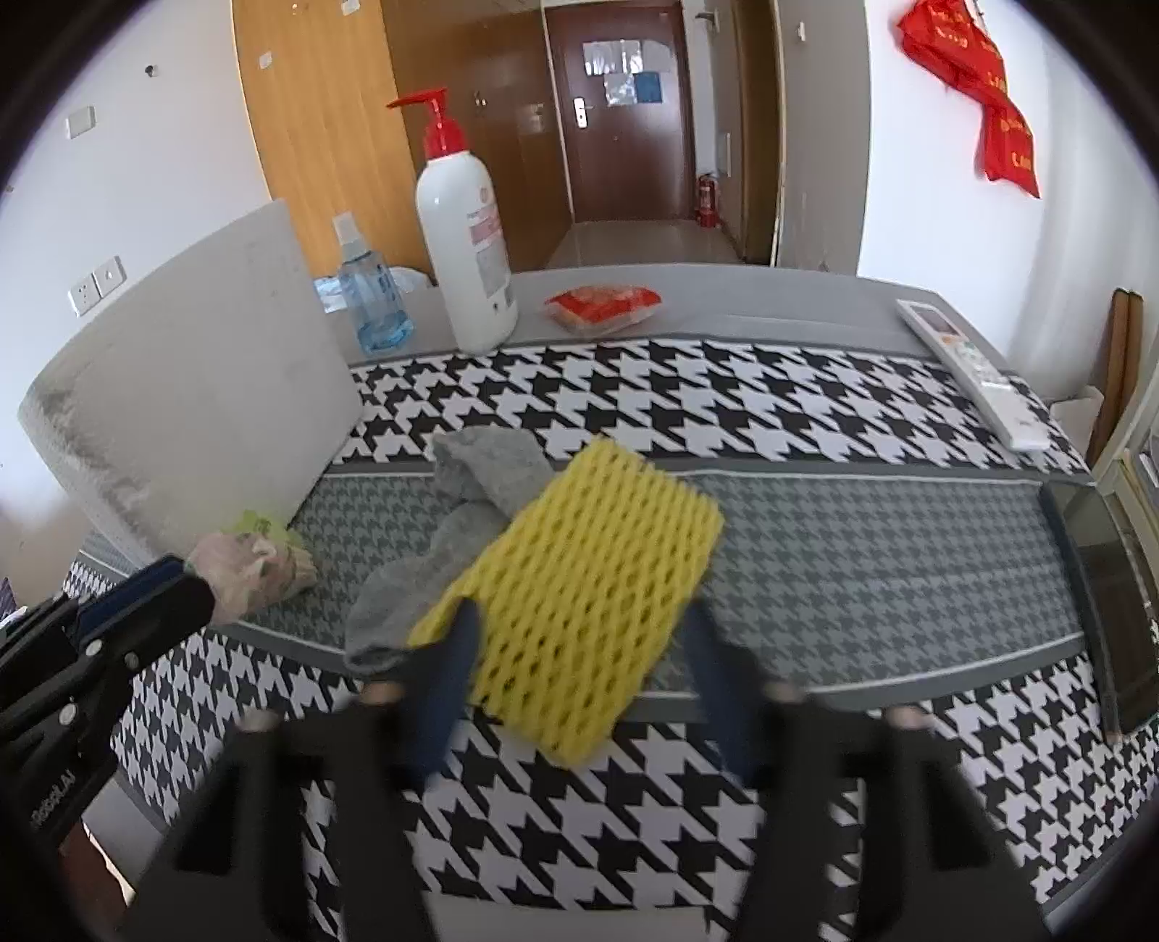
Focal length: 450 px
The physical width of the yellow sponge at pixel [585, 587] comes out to 6.7cm.
